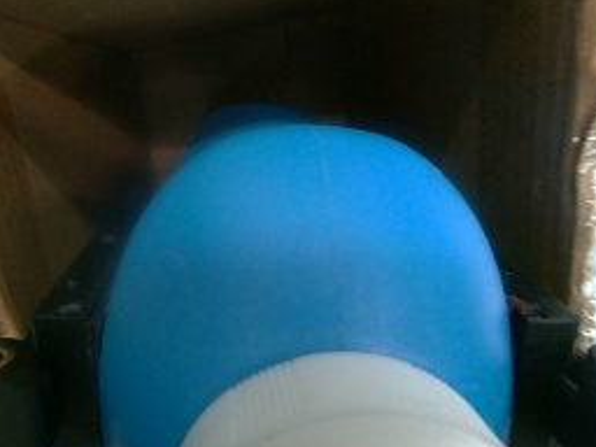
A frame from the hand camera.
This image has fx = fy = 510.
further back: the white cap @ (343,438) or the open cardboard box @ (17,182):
the open cardboard box
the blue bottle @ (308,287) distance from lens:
6.8 centimetres
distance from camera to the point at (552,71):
8.2 centimetres
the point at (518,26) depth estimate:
9.0 centimetres
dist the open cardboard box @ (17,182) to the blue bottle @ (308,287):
6.6 centimetres
